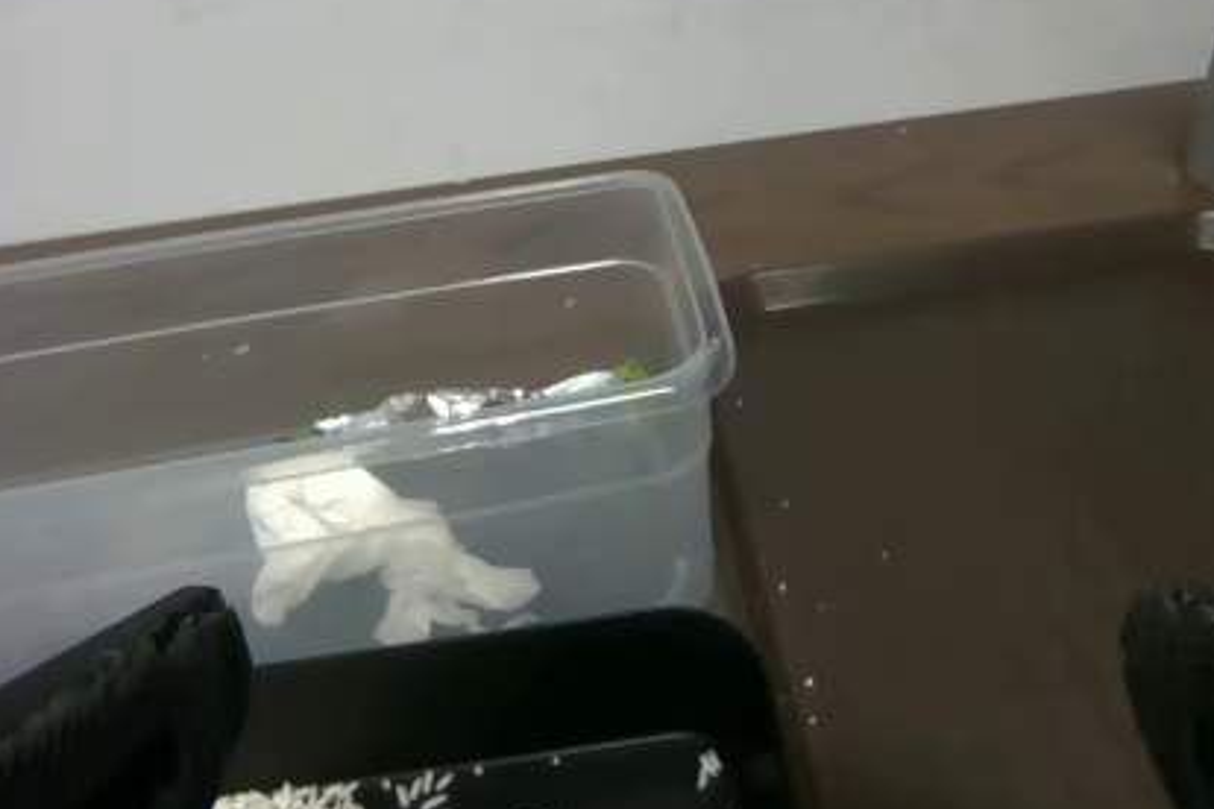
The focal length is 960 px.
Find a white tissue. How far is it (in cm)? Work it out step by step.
Pixel: (341, 532)
Edge pixels: (252, 530), (535, 579)
Size in pixels = √((535 − 252)² + (579 − 530)²) = 287 px
Real size ≈ 7.4 cm
Distance from the camera = focal length × real size ÷ size in pixels = 960 × 7.4 ÷ 287 = 24.8 cm
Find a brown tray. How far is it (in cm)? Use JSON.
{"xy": [1054, 417], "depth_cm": 36.6}
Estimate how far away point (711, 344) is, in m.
0.242
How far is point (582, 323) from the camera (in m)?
0.364
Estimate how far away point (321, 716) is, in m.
0.253
